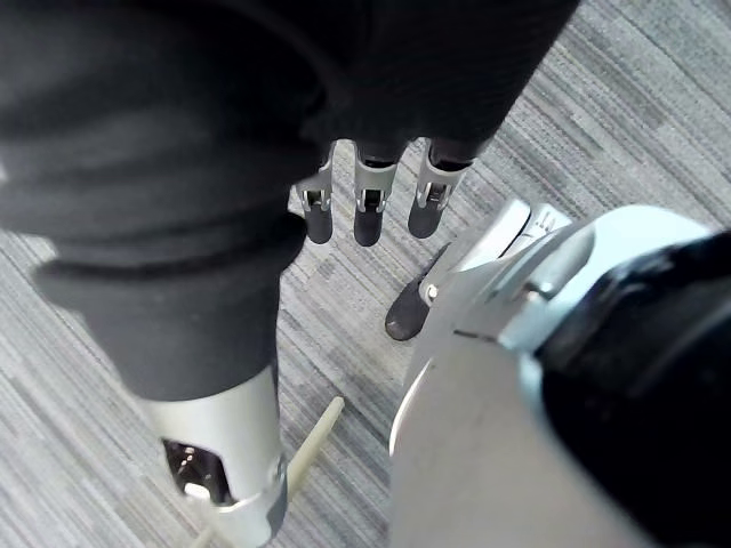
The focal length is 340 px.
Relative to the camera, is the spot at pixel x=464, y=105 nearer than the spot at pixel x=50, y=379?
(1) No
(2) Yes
2
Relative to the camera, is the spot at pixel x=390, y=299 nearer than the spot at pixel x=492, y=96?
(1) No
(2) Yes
1
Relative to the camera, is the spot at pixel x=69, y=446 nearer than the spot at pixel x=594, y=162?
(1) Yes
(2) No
2
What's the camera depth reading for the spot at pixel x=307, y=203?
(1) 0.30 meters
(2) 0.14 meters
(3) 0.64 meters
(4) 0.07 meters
2
